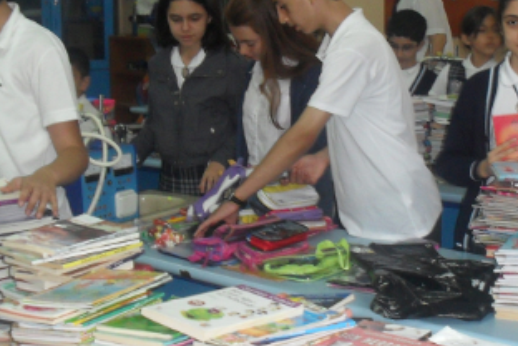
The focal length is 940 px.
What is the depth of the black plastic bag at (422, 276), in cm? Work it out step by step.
Edge pixels: (354, 261), (493, 265)
Real size ≈ 34.5 cm
Size in the image = √((493 - 354)² + (265 - 261)²) = 139 px
Depth = focal length × real size / size in the image = 940 × 34.5 / 139 = 233.3 cm
